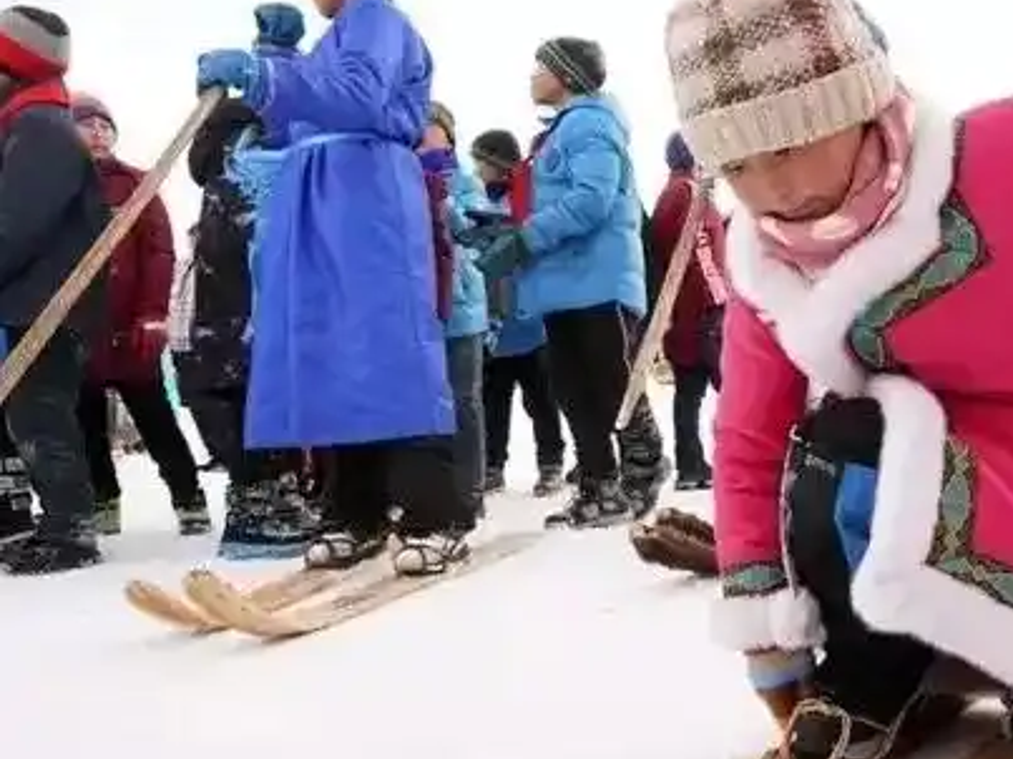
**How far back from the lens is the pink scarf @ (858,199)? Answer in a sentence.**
The pink scarf @ (858,199) lies at roughly 2.98 m from the camera.

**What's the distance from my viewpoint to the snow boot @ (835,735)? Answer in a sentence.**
The distance between the lens and the snow boot @ (835,735) is 3.05 m.

